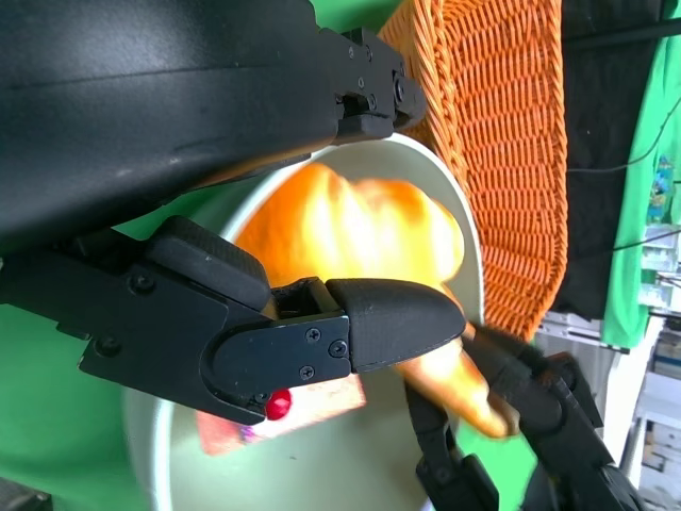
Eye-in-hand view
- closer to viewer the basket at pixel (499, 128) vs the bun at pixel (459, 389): The bun.
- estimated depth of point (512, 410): 213 millimetres.
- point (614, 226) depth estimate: 836 millimetres.
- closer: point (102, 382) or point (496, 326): Point (102, 382).
